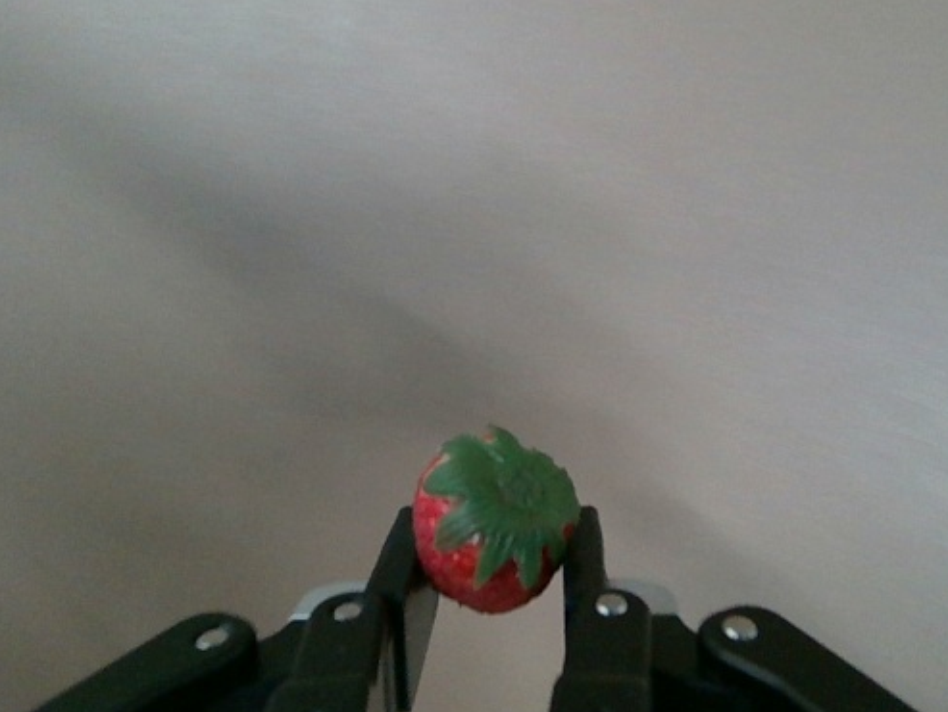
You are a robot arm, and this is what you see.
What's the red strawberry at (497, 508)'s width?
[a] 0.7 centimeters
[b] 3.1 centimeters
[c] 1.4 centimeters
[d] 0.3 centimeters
b

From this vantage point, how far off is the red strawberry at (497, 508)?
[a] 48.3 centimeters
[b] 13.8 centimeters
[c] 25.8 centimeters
b

